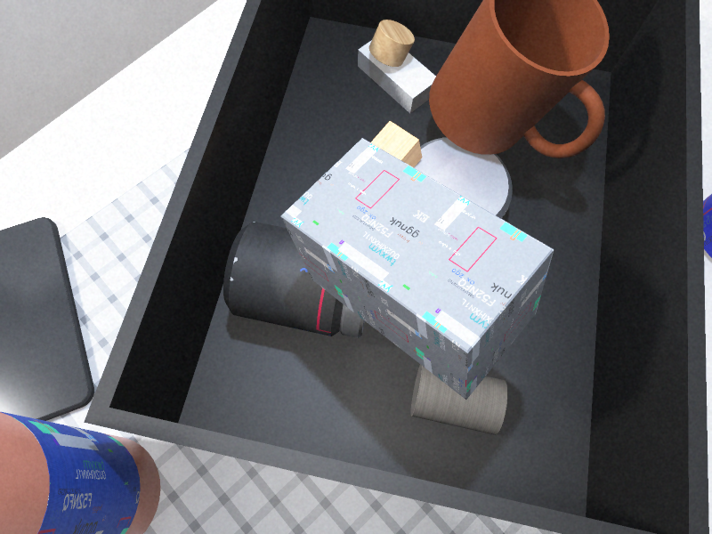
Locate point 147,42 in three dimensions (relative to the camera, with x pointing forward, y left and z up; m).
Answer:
(0.753, 0.285, 0.307)

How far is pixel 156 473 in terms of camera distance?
36.6 cm

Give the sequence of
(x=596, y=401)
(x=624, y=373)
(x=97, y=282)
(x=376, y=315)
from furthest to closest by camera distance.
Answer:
(x=97, y=282) > (x=596, y=401) > (x=624, y=373) > (x=376, y=315)

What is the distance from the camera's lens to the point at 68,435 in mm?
272

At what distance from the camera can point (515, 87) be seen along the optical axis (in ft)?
1.132

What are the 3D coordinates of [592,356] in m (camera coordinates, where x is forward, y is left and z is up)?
(0.404, -0.173, -0.066)

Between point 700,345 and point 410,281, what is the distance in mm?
162

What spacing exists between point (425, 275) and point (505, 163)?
244mm

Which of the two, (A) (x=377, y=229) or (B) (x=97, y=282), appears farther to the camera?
(B) (x=97, y=282)

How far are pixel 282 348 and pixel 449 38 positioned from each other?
1.050ft

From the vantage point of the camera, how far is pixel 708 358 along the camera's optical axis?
0.409m

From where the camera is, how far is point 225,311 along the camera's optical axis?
41.1 centimetres

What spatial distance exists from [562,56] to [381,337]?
9.38 inches

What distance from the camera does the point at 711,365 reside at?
40.7cm

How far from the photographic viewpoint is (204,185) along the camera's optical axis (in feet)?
1.102

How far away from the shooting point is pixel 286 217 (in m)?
0.286

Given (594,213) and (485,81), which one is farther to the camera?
(594,213)
